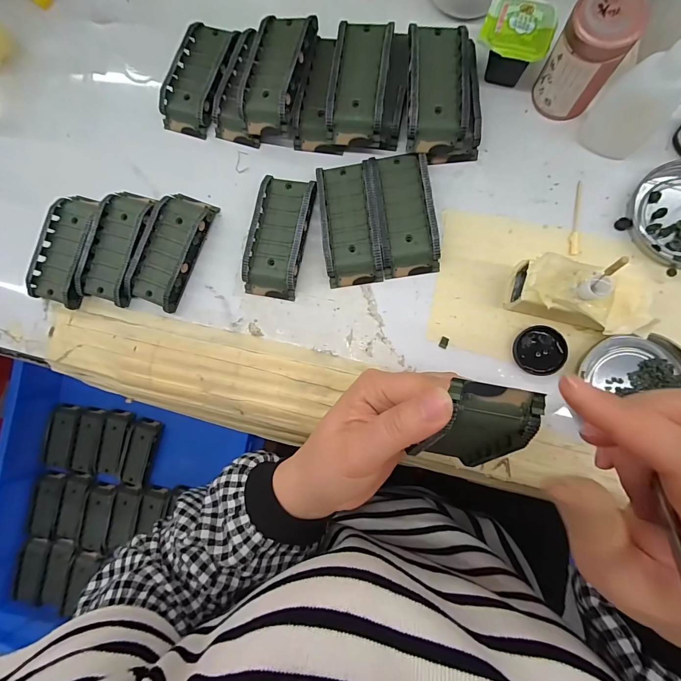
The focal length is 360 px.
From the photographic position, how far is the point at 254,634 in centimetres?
17.0

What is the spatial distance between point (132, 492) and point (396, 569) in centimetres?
47.7

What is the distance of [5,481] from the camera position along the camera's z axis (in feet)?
1.681

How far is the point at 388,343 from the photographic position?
0.280 m

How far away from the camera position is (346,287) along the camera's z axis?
11.35 inches

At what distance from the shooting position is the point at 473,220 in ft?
0.927

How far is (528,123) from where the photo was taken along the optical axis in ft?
0.937

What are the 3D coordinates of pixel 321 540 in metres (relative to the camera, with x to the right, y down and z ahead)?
(-0.014, 0.146, 0.260)

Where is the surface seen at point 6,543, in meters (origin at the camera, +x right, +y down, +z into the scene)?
(-0.495, 0.300, 0.527)

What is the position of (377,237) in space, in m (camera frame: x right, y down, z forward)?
(0.028, -0.078, 0.270)

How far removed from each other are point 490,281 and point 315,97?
211mm

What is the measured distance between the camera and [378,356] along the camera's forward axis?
11.00 inches

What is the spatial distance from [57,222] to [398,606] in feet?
1.283

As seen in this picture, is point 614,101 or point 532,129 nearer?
point 614,101

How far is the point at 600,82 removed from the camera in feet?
0.823

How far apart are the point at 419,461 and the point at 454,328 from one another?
10.5 cm

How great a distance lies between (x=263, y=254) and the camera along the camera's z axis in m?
0.286

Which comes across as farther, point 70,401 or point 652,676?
point 70,401

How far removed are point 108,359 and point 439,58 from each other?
35.9cm

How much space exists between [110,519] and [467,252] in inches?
24.03

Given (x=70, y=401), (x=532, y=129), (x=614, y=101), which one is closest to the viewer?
(x=614, y=101)

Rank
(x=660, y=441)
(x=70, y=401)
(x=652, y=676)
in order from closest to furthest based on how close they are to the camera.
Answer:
(x=660, y=441)
(x=652, y=676)
(x=70, y=401)

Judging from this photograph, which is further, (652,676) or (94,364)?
(94,364)
